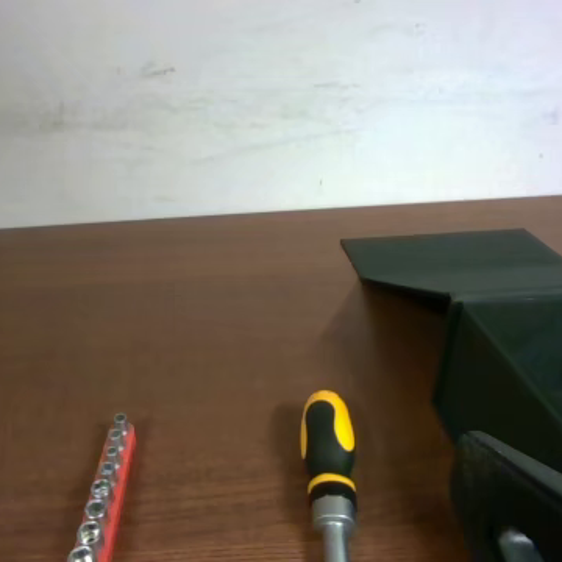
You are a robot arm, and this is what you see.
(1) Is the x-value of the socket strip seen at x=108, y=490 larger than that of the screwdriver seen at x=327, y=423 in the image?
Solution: no
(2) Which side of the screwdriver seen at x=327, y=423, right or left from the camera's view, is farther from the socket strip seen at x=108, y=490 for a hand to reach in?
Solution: right
